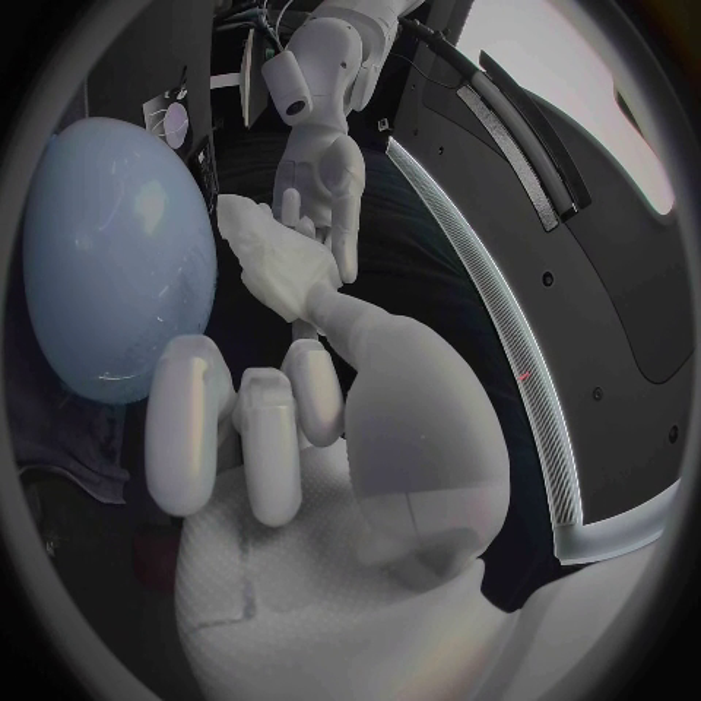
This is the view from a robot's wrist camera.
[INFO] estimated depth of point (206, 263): 5 inches
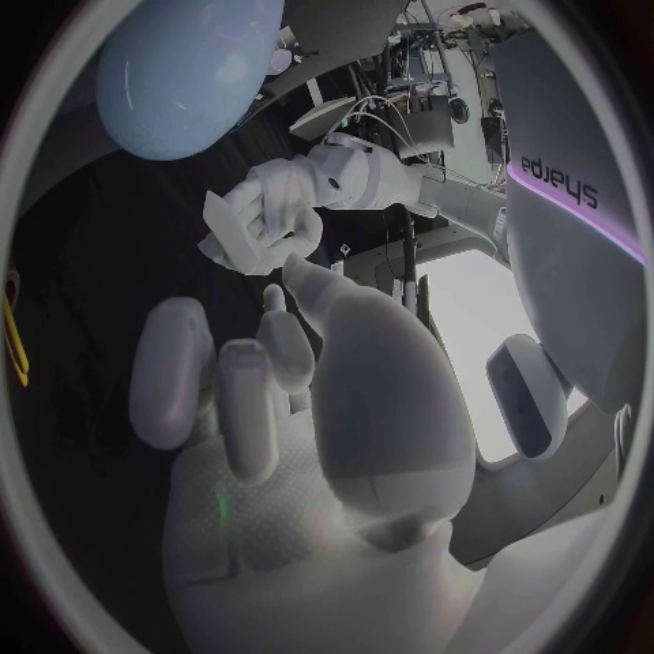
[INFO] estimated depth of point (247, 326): 35 inches
